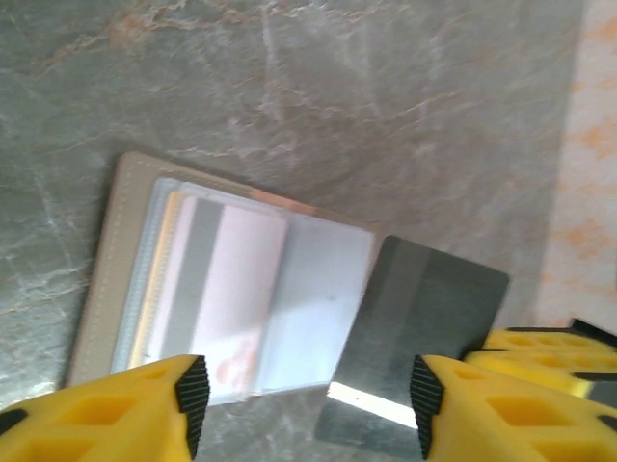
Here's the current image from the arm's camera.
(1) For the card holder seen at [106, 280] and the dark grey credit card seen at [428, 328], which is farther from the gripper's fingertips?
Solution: The card holder
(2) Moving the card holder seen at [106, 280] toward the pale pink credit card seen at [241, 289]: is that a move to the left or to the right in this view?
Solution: Right
